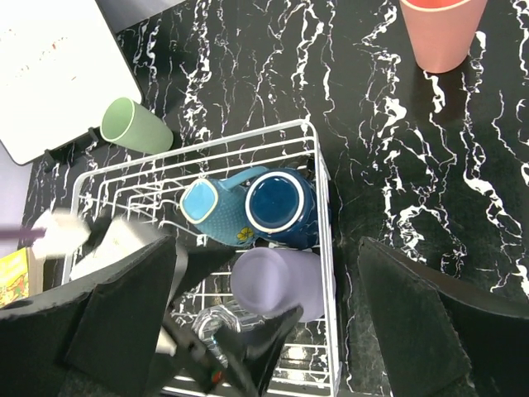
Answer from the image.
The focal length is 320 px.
If the dark blue cup at <279, 204> and the pink cup at <441, 26> were both pushed leftward across the camera's view, which of the dark blue cup at <279, 204> or the pink cup at <441, 26> would be in the lead?
[1] the pink cup
[2] the dark blue cup

[2]

If the gripper moves right in the camera's view, relative to the pink cup at <441, 26> is it heading toward it or away from it?
[1] toward it
[2] away from it

[1]

